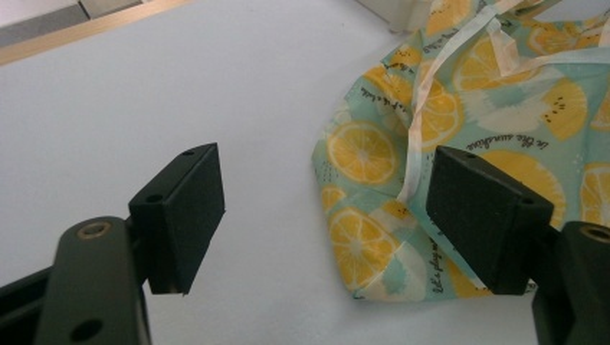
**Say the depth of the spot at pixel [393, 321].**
I'd estimate 180 mm.

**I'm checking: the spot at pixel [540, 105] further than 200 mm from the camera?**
no

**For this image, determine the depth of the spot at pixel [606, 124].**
153 mm, roughly.

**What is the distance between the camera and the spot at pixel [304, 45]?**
Roughly 310 mm from the viewpoint.

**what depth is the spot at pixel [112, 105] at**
Its depth is about 261 mm.

